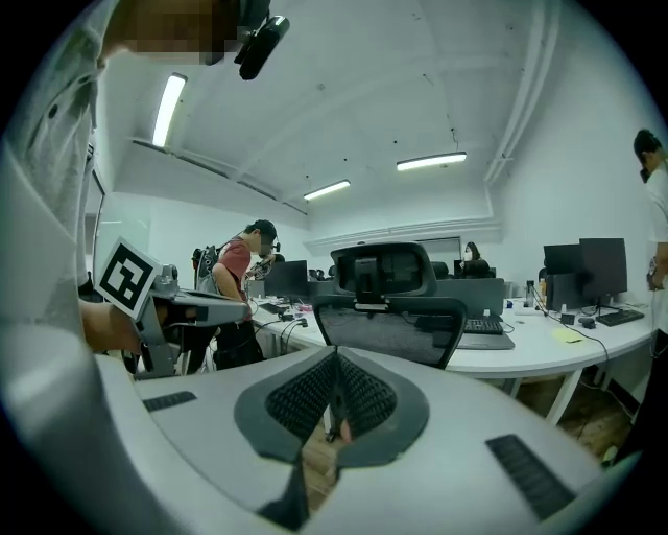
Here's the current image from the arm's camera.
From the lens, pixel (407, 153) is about 103.1 inches away.
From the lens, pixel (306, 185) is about 155.0 inches away.
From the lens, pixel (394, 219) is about 144.0 inches away.
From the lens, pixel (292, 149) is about 103.2 inches away.
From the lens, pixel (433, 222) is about 121.1 inches away.
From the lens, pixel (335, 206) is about 175.8 inches away.
